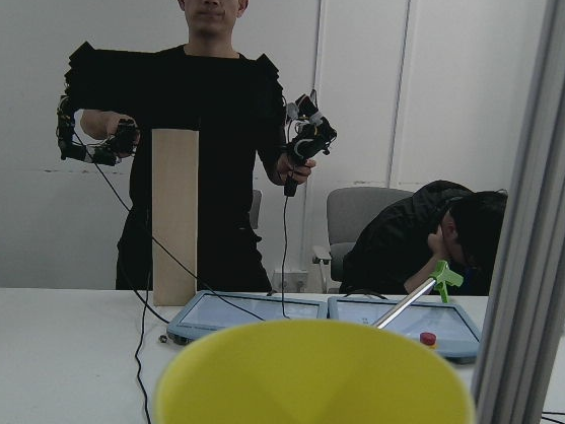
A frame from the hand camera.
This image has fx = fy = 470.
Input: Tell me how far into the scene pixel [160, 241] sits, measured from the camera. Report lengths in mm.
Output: 1021 millimeters.
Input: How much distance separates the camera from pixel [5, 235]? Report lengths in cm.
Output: 222.6 centimeters.
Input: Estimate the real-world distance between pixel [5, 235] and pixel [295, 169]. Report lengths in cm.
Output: 179.8 centimeters.
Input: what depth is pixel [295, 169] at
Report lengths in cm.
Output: 107.3 centimeters.
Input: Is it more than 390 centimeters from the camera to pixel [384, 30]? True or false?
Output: False.
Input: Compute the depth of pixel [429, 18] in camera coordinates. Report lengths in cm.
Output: 226.8 centimeters.
